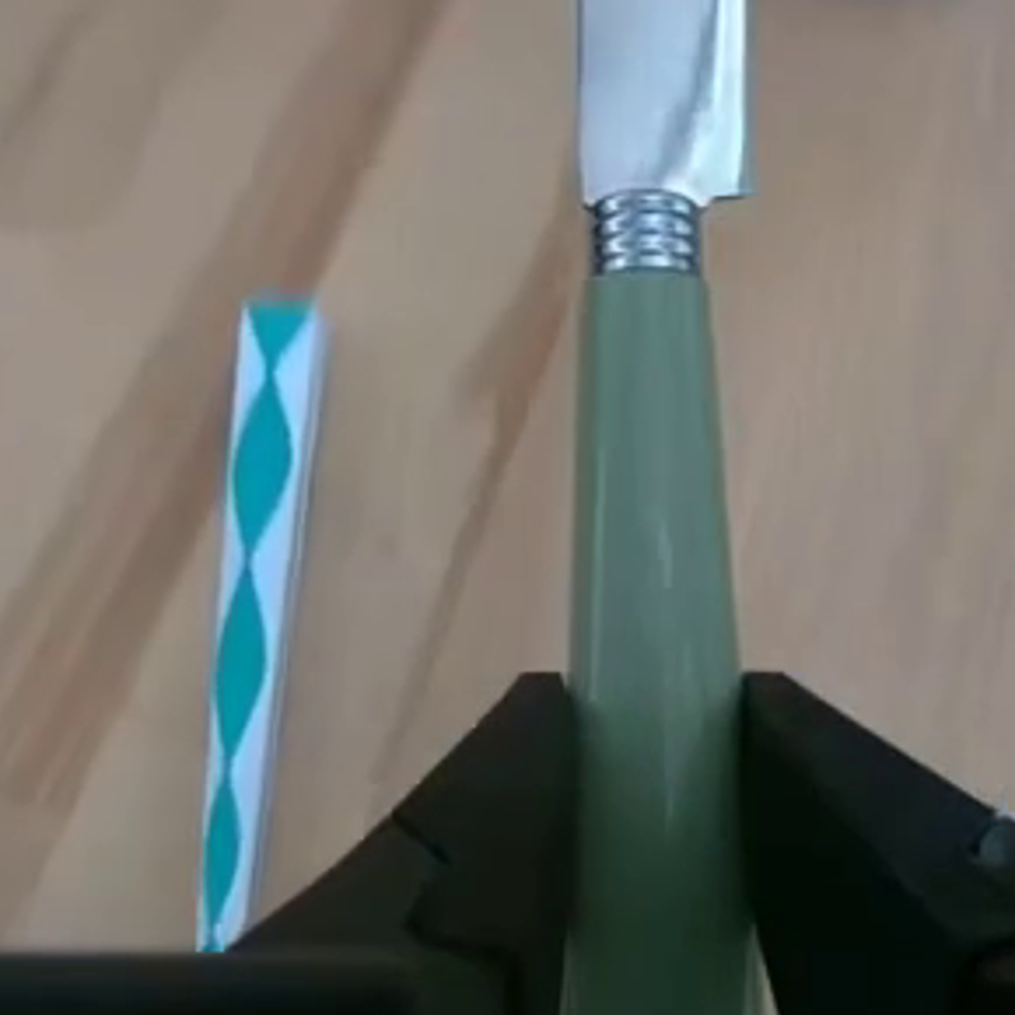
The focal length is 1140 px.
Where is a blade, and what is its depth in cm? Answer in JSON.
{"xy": [663, 68], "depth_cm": 10.2}
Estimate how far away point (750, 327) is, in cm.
21.8
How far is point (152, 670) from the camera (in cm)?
18.9
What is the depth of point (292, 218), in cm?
22.2
